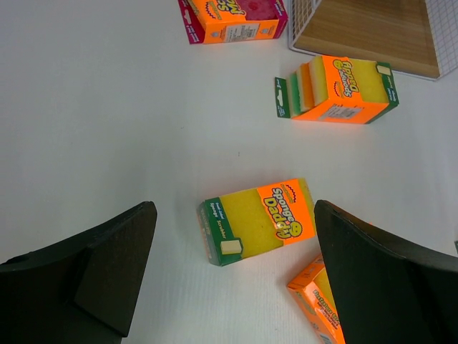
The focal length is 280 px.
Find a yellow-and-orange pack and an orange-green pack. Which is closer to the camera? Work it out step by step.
Yellow-and-orange pack: at (212, 21), depth ≈ 39.0 cm
Orange-green pack: at (245, 223), depth ≈ 29.9 cm
Depths: 29.9 < 39.0
Closer to the camera: orange-green pack
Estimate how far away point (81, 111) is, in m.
0.357
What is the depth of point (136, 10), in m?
0.414
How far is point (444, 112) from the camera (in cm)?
50.3
